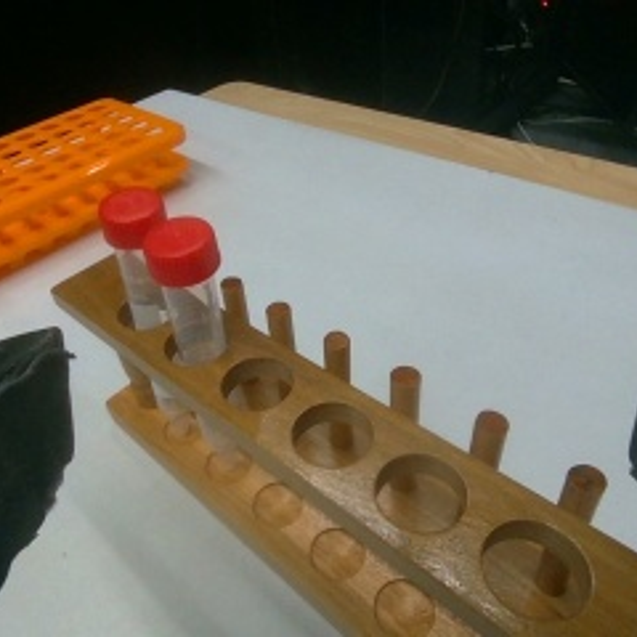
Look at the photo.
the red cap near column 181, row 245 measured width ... 20 mm
